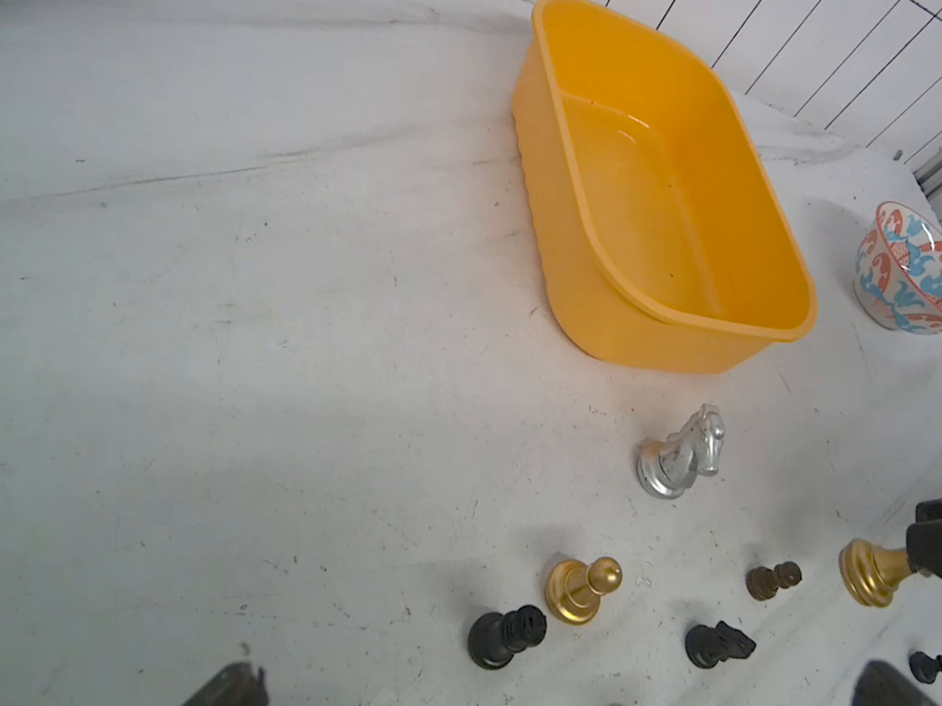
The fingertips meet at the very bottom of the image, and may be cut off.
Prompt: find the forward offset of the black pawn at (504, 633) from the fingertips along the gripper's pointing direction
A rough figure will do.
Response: Approximately 0.08 metres.

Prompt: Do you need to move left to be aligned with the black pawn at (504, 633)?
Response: Yep.

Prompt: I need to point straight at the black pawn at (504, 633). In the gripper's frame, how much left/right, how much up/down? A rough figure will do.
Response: 0.01 metres left and 0.09 metres down.

